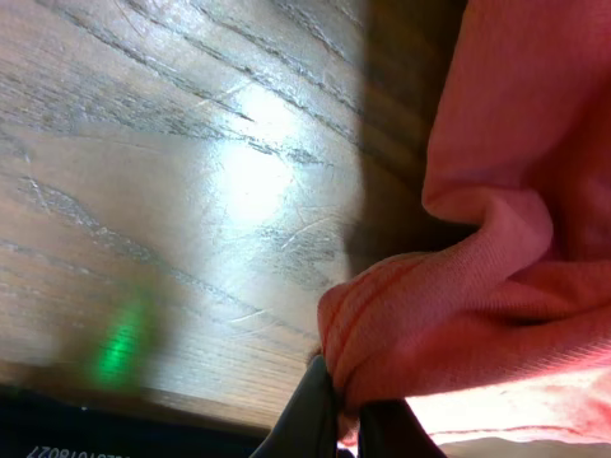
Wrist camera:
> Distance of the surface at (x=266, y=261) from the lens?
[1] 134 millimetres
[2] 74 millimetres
1
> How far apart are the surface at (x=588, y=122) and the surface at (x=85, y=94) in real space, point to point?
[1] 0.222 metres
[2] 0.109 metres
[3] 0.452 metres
2
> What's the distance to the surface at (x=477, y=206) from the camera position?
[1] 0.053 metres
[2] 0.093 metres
2
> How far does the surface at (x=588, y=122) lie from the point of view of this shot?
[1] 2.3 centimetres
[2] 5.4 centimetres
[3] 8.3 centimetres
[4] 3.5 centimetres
3
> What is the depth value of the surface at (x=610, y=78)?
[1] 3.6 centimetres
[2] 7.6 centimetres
2
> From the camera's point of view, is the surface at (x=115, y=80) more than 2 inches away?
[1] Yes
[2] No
1
